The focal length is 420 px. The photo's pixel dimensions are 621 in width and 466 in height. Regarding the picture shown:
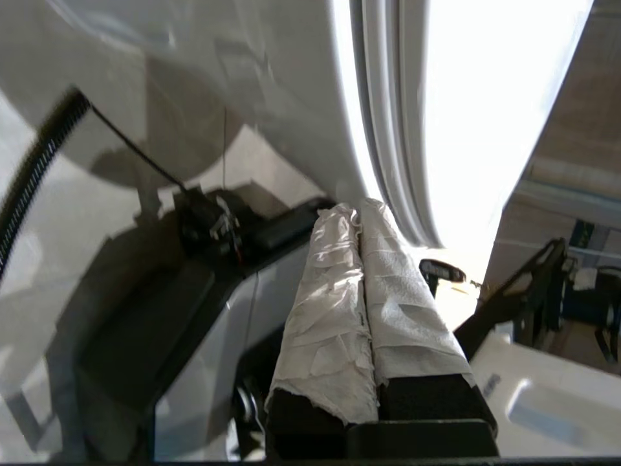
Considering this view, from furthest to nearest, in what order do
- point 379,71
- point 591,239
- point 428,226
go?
point 591,239, point 428,226, point 379,71

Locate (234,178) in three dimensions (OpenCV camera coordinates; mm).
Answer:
(-127, -91, 708)

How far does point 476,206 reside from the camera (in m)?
0.310

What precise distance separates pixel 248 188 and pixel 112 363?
0.362 meters

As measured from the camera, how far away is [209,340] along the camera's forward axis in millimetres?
425

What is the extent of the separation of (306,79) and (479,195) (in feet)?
0.533

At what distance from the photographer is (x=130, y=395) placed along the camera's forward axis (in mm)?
440

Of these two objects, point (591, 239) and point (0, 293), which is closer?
point (0, 293)

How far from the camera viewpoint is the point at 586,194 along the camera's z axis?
116.6 centimetres

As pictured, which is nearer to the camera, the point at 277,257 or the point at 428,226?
the point at 428,226

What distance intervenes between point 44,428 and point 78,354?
0.370ft

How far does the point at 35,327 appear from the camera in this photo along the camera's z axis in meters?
0.531

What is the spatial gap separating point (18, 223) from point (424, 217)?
0.454 meters

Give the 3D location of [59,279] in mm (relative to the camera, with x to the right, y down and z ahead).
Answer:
(-320, 60, 537)

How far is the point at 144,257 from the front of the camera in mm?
623

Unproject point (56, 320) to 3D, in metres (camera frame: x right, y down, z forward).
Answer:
(-0.333, 0.114, 0.550)

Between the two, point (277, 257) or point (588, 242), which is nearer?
point (277, 257)

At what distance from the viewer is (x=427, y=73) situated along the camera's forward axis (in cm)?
18.0

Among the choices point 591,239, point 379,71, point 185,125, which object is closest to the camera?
point 379,71

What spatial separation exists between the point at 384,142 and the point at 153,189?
46.4 centimetres

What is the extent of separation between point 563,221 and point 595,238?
9.5cm

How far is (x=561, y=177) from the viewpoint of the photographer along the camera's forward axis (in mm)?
1201

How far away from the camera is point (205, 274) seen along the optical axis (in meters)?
0.445
